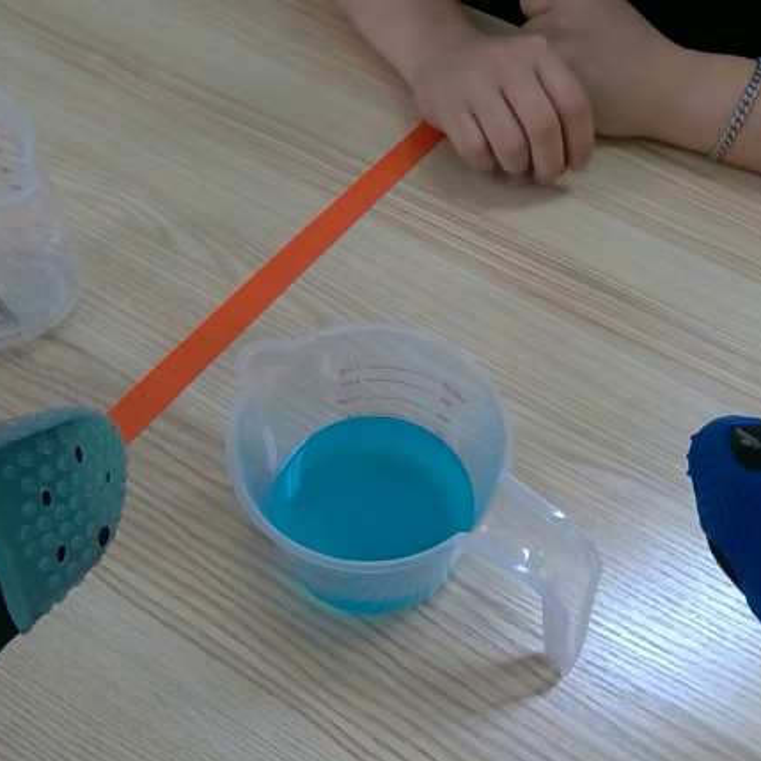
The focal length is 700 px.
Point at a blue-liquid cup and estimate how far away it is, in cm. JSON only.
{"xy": [329, 376], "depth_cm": 26.3}
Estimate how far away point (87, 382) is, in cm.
32.6
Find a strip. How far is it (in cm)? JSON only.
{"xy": [144, 403], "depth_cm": 32.3}
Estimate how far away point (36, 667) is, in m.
0.26
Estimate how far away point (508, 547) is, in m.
0.23
